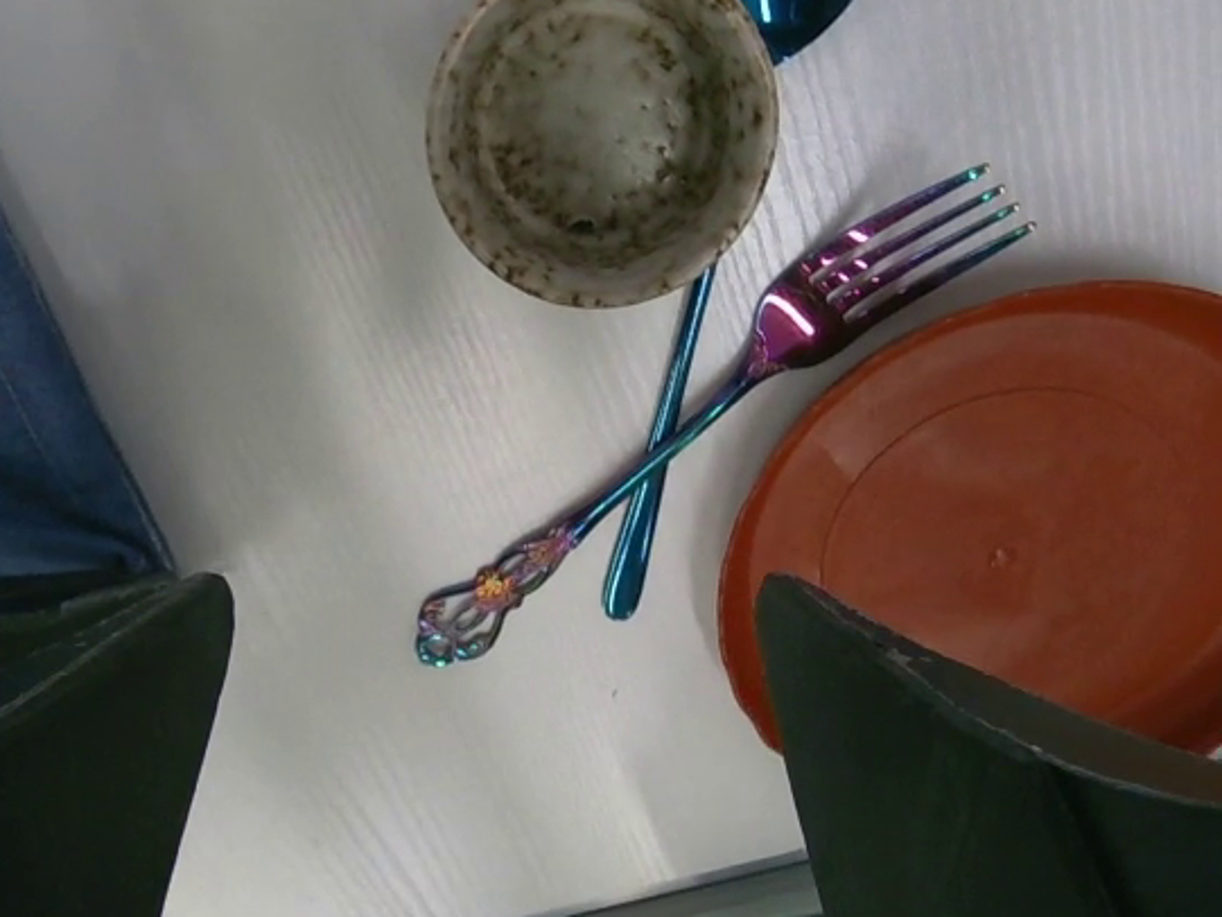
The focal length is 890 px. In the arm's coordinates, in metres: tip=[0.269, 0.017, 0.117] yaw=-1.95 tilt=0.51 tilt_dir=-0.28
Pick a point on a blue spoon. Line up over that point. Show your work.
Blue spoon: pixel (656, 491)
Where the gripper would land: (515, 404)
Offset right in the picture ≈ 0.041 m
Offset up in the picture ≈ -0.025 m
Picture right, in the arm's axes = (cos(yaw), sin(yaw)) = (cos(-1.95), sin(-1.95)) = (-0.370, -0.929)
Picture up, in the arm's axes = (-sin(yaw), cos(yaw)) = (0.929, -0.370)
Move = offset right × picture right + offset up × picture up = 0.041 × (-0.370, -0.929) + (-0.025) × (0.929, -0.370) = (-0.038, -0.029) m
Goal = tip + move = (0.269, 0.017) + (-0.038, -0.029) = (0.231, -0.012) m
Distance to move = √((-0.038)² + (-0.029)²) = 0.048 m
Lined up to begin with (within 0.02 m)? 0.048 ≥ 0.02, so no
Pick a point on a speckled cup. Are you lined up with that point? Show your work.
Speckled cup: pixel (604, 120)
Where the gripper would land: (515, 404)
Offset right in the picture ≈ 0.020 m
Offset up in the picture ≈ 0.074 m
Picture right, in the arm's axes = (cos(yaw), sin(yaw)) = (cos(-1.95), sin(-1.95)) = (-0.370, -0.929)
Picture up, in the arm's axes = (-sin(yaw), cos(yaw)) = (0.929, -0.370)
Move = offset right × picture right + offset up × picture up = 0.020 × (-0.370, -0.929) + 0.074 × (0.929, -0.370) = (0.061, -0.046) m
Goal = tip + move = (0.269, 0.017) + (0.061, -0.046) = (0.330, -0.029) m
Distance to move = √(0.061² + (-0.046)²) = 0.076 m
Lined up (within 0.02 m)? 0.076 ≥ 0.02, so no
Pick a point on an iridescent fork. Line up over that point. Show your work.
Iridescent fork: pixel (791, 326)
Where the gripper would land: (515, 404)
Offset right in the picture ≈ 0.072 m
Offset up in the picture ≈ 0.024 m
Picture right, in the arm's axes = (cos(yaw), sin(yaw)) = (cos(-1.95), sin(-1.95)) = (-0.370, -0.929)
Picture up, in the arm's axes = (-sin(yaw), cos(yaw)) = (0.929, -0.370)
Move = offset right × picture right + offset up × picture up = 0.072 × (-0.370, -0.929) + 0.024 × (0.929, -0.370) = (-0.004, -0.076) m
Goal = tip + move = (0.269, 0.017) + (-0.004, -0.076) = (0.265, -0.059) m
Distance to move = √((-0.004)² + (-0.076)²) = 0.076 m
Lined up to begin with (within 0.02 m)? 0.076 ≥ 0.02, so no
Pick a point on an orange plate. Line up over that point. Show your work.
Orange plate: pixel (1010, 527)
Where the gripper would land: (515, 404)
Offset right in the picture ≈ 0.145 m
Offset up in the picture ≈ -0.034 m
Picture right, in the arm's axes = (cos(yaw), sin(yaw)) = (cos(-1.95), sin(-1.95)) = (-0.370, -0.929)
Picture up, in the arm's axes = (-sin(yaw), cos(yaw)) = (0.929, -0.370)
Move = offset right × picture right + offset up × picture up = 0.145 × (-0.370, -0.929) + (-0.034) × (0.929, -0.370) = (-0.085, -0.122) m
Goal = tip + move = (0.269, 0.017) + (-0.085, -0.122) = (0.184, -0.105) m
Distance to move = √((-0.085)² + (-0.122)²) = 0.149 m
Lined up to begin with (within 0.02 m)? 0.149 ≥ 0.02, so no
